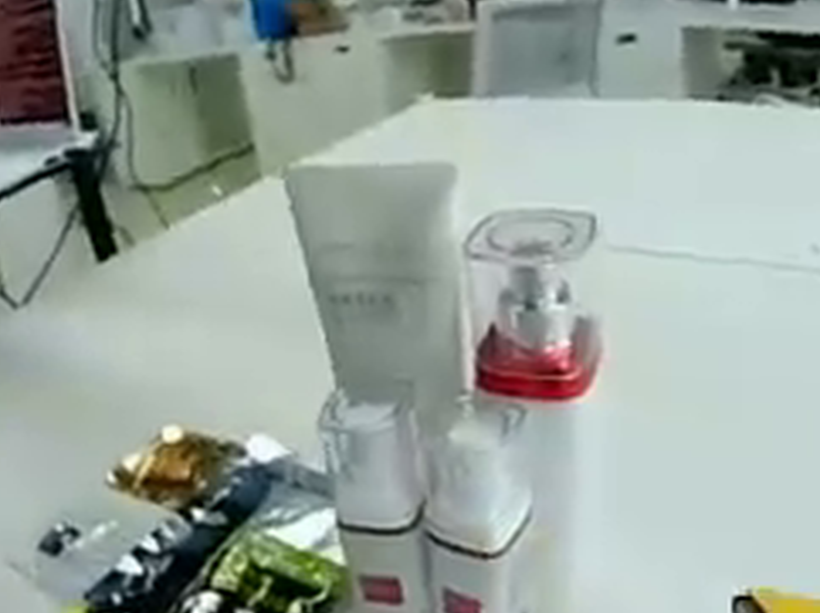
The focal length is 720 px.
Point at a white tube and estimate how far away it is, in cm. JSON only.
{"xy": [377, 286], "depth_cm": 23.4}
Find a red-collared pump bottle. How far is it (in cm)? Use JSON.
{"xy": [537, 387], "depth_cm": 20.8}
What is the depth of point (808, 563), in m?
0.24
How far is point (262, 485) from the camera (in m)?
0.37
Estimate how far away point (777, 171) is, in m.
0.67
